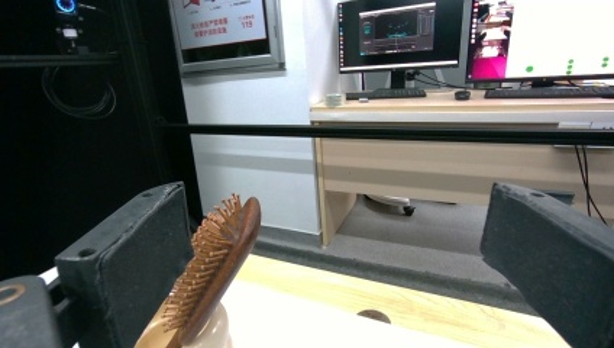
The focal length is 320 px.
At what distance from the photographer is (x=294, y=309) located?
425 millimetres

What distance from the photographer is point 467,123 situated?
1145 millimetres

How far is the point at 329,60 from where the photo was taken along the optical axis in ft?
5.241

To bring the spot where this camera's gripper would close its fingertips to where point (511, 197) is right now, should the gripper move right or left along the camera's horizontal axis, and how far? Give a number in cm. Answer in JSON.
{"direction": "right", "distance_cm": 4.5}

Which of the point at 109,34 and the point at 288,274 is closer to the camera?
the point at 288,274

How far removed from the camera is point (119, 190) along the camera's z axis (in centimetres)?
150.4

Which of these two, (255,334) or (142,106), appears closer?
(255,334)

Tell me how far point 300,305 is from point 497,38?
144.2 centimetres

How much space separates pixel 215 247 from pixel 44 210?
56.63 inches

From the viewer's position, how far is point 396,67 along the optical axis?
1598 millimetres

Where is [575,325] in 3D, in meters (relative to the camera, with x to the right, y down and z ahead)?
(0.057, 0.032, 0.066)

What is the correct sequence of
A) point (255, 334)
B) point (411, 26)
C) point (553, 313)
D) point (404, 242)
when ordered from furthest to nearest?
point (404, 242), point (411, 26), point (255, 334), point (553, 313)

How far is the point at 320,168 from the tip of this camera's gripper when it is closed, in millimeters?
1436

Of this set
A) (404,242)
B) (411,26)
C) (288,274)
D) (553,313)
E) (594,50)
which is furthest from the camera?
(404,242)

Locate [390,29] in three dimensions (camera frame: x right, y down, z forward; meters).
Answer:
(0.417, -0.712, 1.550)

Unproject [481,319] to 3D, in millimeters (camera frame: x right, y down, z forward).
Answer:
(229, 190, 407)

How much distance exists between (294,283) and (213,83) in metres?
1.334

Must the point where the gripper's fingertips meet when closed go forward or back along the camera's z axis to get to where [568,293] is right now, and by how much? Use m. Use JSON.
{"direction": "back", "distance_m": 0.045}

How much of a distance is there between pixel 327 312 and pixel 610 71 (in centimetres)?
149.1

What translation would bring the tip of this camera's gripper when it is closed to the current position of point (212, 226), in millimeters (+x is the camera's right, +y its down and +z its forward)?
(-83, 36, 137)

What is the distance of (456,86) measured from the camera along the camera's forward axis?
5.352ft

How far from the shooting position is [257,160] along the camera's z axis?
1.643 meters

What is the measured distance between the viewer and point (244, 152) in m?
1.663

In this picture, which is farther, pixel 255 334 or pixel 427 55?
pixel 427 55

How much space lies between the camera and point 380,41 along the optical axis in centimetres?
158.8

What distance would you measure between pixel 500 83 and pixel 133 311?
1664 millimetres

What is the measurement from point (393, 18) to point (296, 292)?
58.08 inches
